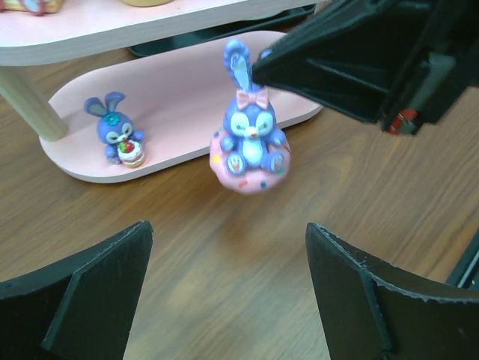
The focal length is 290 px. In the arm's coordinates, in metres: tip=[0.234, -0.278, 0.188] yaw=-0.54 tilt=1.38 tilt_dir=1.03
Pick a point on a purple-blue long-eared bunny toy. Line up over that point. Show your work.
Purple-blue long-eared bunny toy: at (115, 129)
Where the gripper would land: (230, 294)
Offset right in the image ≈ -0.118 m
Offset up in the image ≈ 0.141 m
Image right, in the arm's axes = (cos(yaw), sin(yaw)) = (cos(-0.54), sin(-0.54)) = (0.858, -0.514)
Image up, in the arm's axes = (-sin(yaw), cos(yaw)) = (0.514, 0.858)
Move = offset right × image right + offset up × image up = -0.118 × (0.858, -0.514) + 0.141 × (0.514, 0.858) = (-0.029, 0.182) m
New position = tip + move = (0.234, -0.278) + (-0.029, 0.182) = (0.205, -0.096) m
Distance to move = √((-0.029)² + 0.182²) = 0.184 m
Already lined up (within 0.02 m)? 0.184 ≥ 0.02, so no
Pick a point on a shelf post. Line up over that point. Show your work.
Shelf post: at (19, 89)
Where the gripper would land: (230, 294)
Offset right in the image ≈ -0.203 m
Offset up in the image ≈ 0.162 m
Image right, in the arm's axes = (cos(yaw), sin(yaw)) = (cos(-0.54), sin(-0.54)) = (0.858, -0.514)
Image up, in the arm's axes = (-sin(yaw), cos(yaw)) = (0.514, 0.858)
Move = offset right × image right + offset up × image up = -0.203 × (0.858, -0.514) + 0.162 × (0.514, 0.858) = (-0.091, 0.243) m
New position = tip + move = (0.234, -0.278) + (-0.091, 0.243) = (0.143, -0.035) m
Distance to move = √((-0.091)² + 0.243²) = 0.259 m
Already lined up (within 0.02 m)? 0.259 ≥ 0.02, so no
